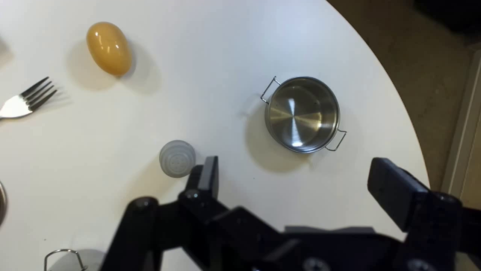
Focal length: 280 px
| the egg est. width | 4.1 cm |
